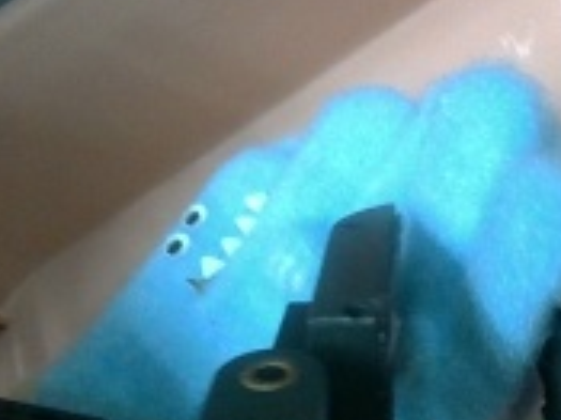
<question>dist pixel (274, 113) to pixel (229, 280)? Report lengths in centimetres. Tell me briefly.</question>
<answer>11.5 cm</answer>
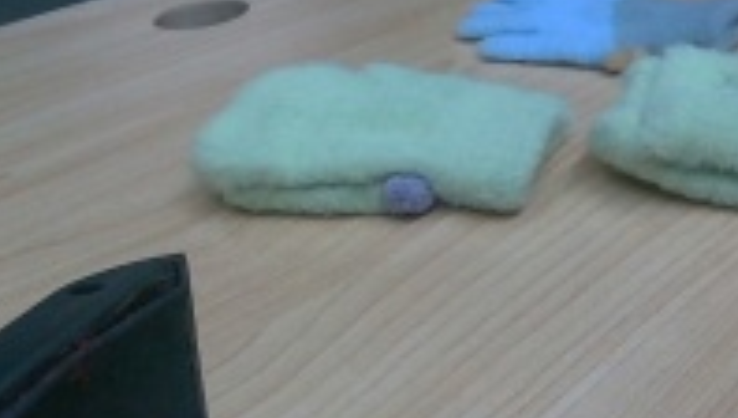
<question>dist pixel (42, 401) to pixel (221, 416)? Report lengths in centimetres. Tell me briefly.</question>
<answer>12.1 cm</answer>
